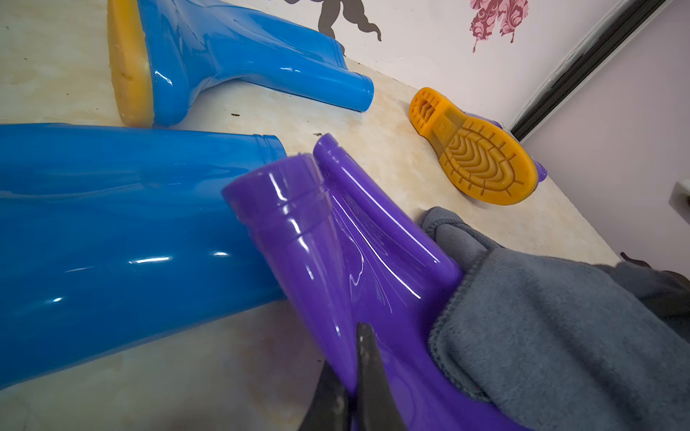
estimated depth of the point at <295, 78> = 0.298 m
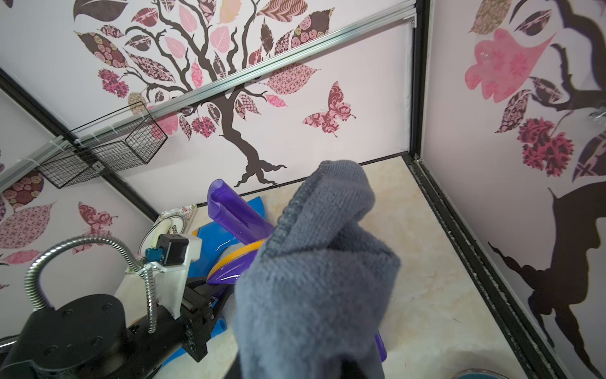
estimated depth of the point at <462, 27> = 0.430 m
